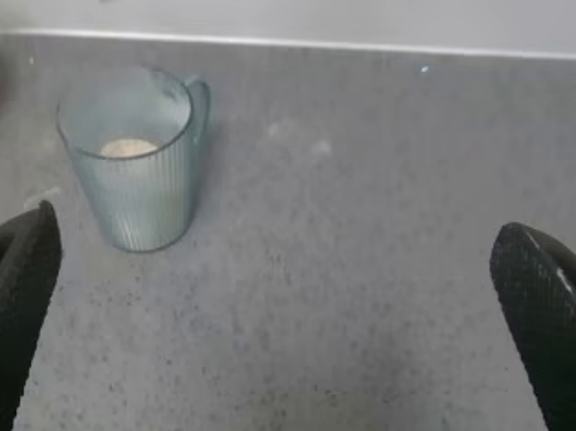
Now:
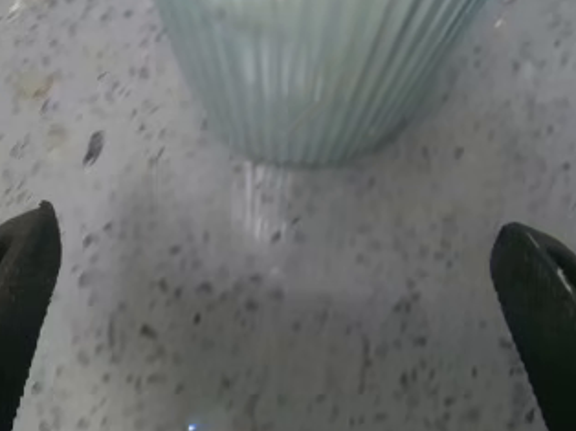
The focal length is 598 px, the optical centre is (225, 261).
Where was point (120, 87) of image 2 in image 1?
[70, 231]
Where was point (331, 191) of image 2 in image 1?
[157, 258]
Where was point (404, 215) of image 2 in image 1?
[186, 263]
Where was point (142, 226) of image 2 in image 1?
[82, 279]
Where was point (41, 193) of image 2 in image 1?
hidden
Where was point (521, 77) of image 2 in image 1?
[229, 212]
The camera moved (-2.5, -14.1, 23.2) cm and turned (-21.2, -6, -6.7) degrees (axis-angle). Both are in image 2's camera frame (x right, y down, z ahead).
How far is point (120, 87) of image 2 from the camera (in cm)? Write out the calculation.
Same point in image 1: (70, 231)
Lens distortion: small
Corrected for the turn = (70, 231) rotated by (21.2, 6, 6.7) degrees = (143, -19)
Disparity in y = -19 - 87 = -106 px
Pixels from centre = -19 - 261 = -280 px
Depth = (focal length * move down - pixels from centre * move ahead) / disparity = (598 * (-14.1) - (-280) * 23.2) / (-106) = (-8431.8 - (-6496)) / (-106) = -1935.8 / (-106) = 18.3 cm
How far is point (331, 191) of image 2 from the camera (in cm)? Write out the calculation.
Same point in image 1: (157, 258)
Lens distortion: small
Corrected for the turn = (157, 258) rotated by (21.2, 6, 6.7) degrees = (232, 22)
Disparity in y = 22 - 191 = -169 px
Pixels from centre = 22 - 261 = -239 px
Depth = (focal length * move down - pixels from centre * move ahead) / disparity = (598 * (-14.1) - (-239) * 23.2) / (-169) = (-8431.8 - (-5544.8)) / (-169) = -2887 / (-169) = 17.1 cm
